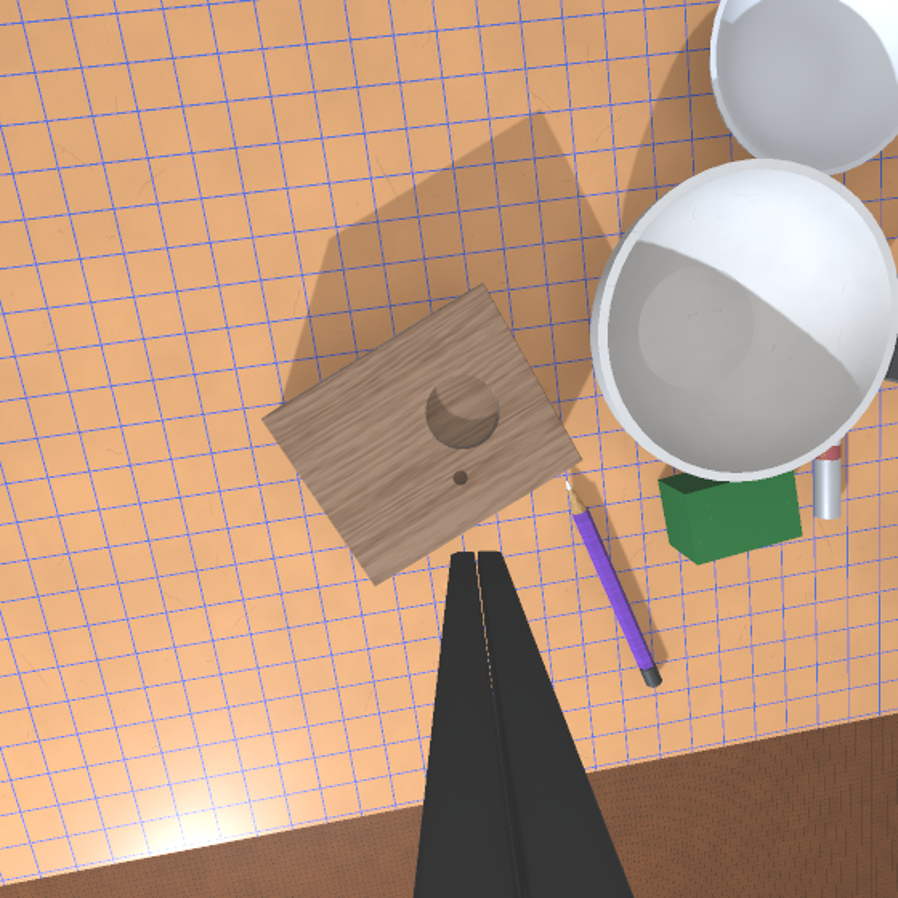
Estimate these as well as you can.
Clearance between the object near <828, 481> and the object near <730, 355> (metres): 0.04
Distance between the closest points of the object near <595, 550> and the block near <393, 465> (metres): 0.02
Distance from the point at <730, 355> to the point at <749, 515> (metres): 0.09
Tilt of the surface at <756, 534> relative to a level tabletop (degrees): 0
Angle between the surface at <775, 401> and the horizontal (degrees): 45
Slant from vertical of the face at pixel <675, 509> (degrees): 0
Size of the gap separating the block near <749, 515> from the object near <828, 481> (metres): 0.03
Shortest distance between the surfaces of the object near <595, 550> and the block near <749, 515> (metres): 0.04
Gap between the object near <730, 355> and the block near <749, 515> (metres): 0.01
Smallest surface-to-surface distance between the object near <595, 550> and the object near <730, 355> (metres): 0.05
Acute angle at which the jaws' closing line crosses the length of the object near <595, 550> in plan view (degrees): 67
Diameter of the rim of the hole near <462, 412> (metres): 0.04
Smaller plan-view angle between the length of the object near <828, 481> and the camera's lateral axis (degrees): 83
